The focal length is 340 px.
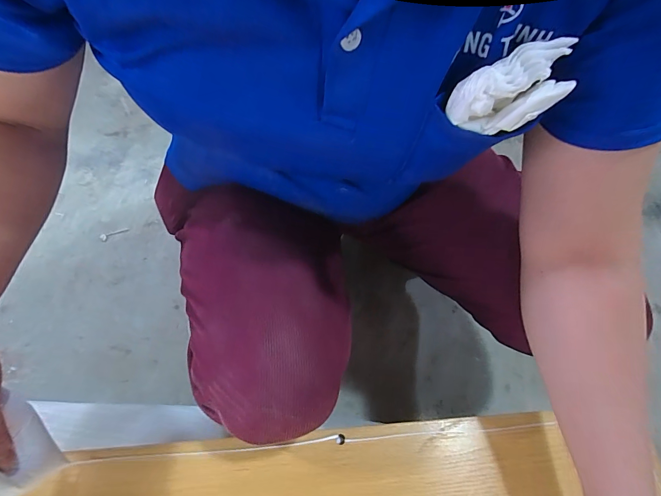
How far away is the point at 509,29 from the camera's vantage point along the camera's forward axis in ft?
0.560

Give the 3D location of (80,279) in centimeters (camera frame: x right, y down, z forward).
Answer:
(-47.3, 6.0, 63.7)

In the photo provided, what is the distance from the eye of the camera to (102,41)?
187mm

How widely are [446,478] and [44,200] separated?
477 mm

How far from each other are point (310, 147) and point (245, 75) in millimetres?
69

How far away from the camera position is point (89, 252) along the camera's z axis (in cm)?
66.4

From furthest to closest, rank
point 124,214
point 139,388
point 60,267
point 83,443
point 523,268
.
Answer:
point 124,214 > point 60,267 > point 139,388 > point 83,443 > point 523,268

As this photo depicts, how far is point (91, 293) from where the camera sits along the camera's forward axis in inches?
24.69

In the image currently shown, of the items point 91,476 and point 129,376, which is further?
point 129,376

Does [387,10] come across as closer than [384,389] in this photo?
Yes

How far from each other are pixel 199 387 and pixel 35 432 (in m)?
0.145

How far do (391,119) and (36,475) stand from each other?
39.0 cm

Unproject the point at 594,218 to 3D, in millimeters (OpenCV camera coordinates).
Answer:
(195, -22, 248)

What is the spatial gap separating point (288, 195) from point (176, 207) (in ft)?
0.444

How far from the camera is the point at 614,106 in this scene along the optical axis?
0.624ft

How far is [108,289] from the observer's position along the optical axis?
631 millimetres

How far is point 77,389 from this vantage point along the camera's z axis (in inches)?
21.05

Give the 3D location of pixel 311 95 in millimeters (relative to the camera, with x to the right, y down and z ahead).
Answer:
(-12, -92, 204)

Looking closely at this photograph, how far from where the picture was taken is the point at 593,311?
10.23 inches

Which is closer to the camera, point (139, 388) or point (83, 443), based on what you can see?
point (83, 443)

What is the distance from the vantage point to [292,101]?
0.210 meters

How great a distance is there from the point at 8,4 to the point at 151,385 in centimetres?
53.1

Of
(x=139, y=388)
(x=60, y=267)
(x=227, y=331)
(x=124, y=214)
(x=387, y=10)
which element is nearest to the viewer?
(x=387, y=10)
